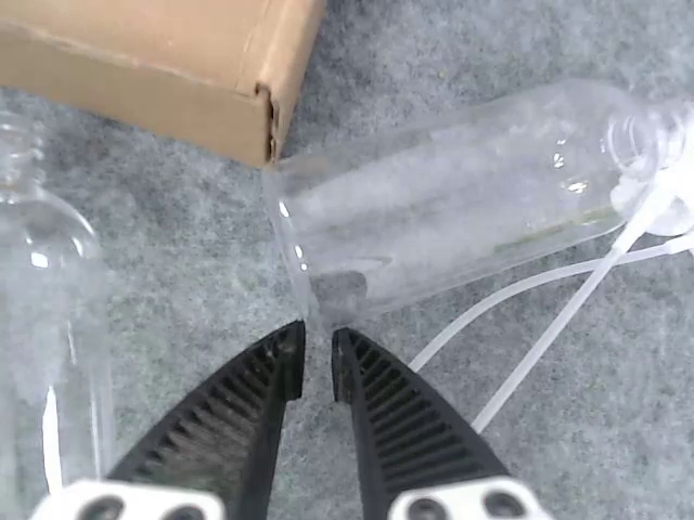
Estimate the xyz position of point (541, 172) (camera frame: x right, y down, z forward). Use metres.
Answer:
(0.054, -0.026, 0.143)

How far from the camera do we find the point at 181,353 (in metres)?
0.132

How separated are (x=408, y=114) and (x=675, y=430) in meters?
0.129

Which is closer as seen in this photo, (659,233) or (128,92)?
(128,92)

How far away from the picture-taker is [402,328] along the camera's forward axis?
141mm

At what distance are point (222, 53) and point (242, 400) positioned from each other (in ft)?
0.317

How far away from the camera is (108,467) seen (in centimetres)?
12.7

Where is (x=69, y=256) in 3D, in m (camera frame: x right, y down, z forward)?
(-0.075, -0.001, 0.129)

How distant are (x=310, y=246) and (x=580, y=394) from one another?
9.4cm

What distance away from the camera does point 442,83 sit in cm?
15.0

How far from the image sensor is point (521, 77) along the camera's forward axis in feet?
0.503

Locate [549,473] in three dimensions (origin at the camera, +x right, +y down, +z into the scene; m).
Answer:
(0.057, 0.063, 0.146)

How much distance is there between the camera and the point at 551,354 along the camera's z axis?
14.8 centimetres

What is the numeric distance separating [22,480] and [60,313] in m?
0.043

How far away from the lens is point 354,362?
0.111 meters

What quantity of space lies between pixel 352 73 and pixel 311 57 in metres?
0.013

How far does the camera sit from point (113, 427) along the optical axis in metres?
0.128

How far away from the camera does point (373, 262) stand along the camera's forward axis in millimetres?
133

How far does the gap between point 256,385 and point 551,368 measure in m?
0.092

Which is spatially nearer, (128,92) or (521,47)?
(128,92)
